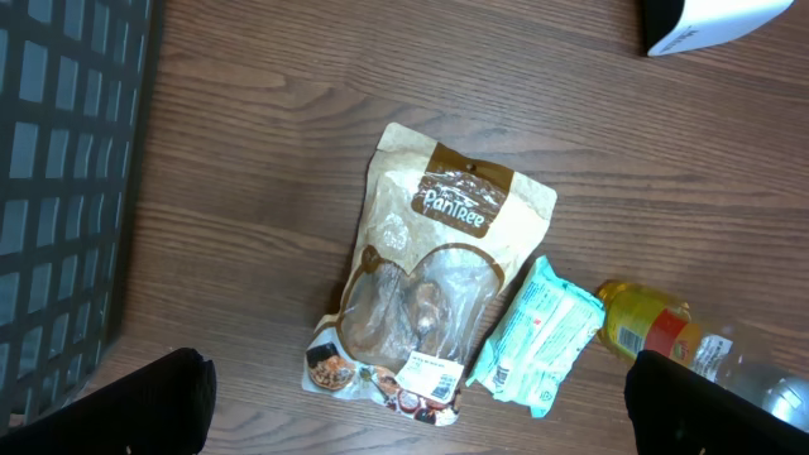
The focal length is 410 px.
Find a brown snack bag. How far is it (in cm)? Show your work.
Pixel: (456, 212)
Edge pixels: (376, 401), (473, 159)
Span in the image = √((473 - 376)² + (401 - 159)²) = 261 px
Actual span ≈ 21.5 cm
Distance = focal length · actual span / span in the image = 410 · 21.5 / 261 = 33.8 cm
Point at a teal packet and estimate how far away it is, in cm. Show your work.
Pixel: (549, 326)
Edge pixels: (502, 399), (574, 284)
Span in the image = √((574 - 502)² + (399 - 284)²) = 136 px
Actual span ≈ 11.6 cm
Distance = focal length · actual span / span in the image = 410 · 11.6 / 136 = 35.0 cm
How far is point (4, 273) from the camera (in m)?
0.19
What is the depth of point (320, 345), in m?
0.32
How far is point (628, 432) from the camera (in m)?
0.39
